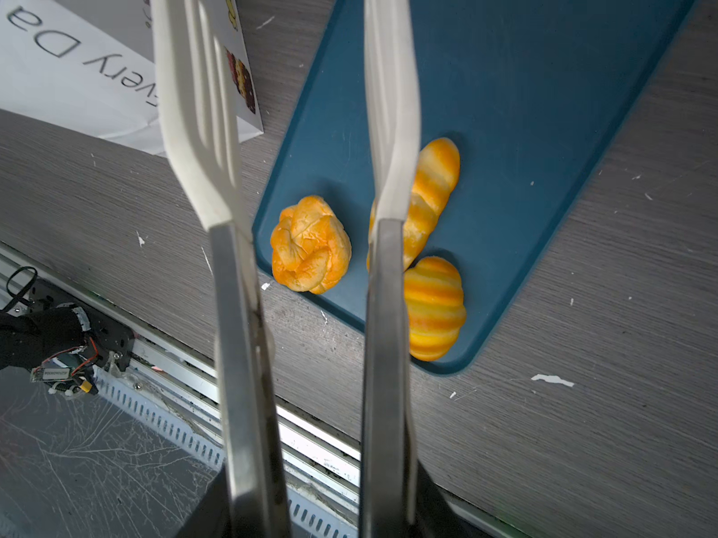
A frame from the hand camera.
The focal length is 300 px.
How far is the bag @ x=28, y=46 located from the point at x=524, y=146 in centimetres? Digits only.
35.3
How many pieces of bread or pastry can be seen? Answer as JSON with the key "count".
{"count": 3}
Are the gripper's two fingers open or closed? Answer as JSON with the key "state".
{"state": "open"}
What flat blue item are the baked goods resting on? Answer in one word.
tray
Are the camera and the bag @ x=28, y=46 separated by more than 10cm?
yes
